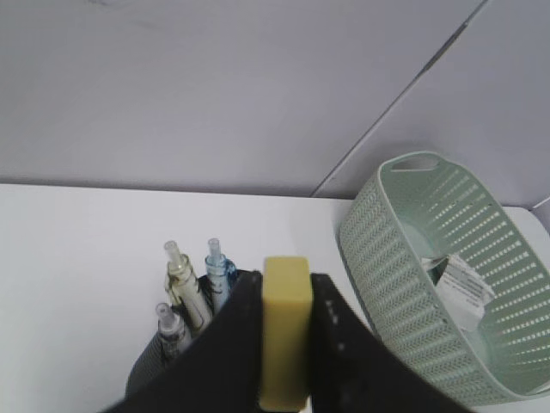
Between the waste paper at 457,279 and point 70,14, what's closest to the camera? point 70,14
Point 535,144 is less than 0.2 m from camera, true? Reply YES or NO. NO
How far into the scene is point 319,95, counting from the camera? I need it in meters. 0.332
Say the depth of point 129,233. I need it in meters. 0.327
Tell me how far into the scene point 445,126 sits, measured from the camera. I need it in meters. 0.410
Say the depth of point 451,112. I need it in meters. 0.393
